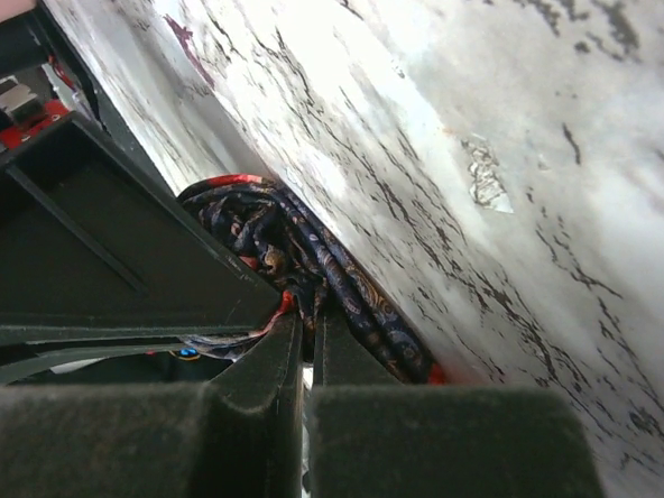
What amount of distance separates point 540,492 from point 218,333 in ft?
0.35

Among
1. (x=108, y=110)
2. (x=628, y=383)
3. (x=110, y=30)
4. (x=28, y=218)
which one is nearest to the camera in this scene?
(x=628, y=383)

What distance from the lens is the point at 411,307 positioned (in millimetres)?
107

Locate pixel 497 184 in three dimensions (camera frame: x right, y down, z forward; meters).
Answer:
(0.024, -0.009, 0.063)

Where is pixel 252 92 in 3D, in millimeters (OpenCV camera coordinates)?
(-21, -41, 115)

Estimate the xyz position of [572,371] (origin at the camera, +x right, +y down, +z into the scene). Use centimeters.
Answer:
(3.9, 2.0, 7.1)

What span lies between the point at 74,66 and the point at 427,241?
1.381 ft

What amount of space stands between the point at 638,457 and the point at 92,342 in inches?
5.34

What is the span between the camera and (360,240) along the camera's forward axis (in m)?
0.11

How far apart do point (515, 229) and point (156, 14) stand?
13.9 cm

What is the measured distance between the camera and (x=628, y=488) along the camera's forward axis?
0.07 m

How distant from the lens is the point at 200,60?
0.437ft

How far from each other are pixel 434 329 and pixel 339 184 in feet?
0.13

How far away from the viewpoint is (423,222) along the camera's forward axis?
3.27 inches

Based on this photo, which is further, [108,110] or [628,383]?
[108,110]

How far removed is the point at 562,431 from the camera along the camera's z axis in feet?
0.10

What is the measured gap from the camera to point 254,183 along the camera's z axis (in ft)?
0.46

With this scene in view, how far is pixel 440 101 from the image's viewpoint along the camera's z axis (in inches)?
2.48

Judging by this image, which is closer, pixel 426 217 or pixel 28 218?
pixel 426 217

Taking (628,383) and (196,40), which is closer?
(628,383)

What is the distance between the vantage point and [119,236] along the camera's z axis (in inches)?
5.09

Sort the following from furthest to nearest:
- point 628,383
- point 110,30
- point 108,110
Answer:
point 108,110, point 110,30, point 628,383

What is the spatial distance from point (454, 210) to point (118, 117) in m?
0.38
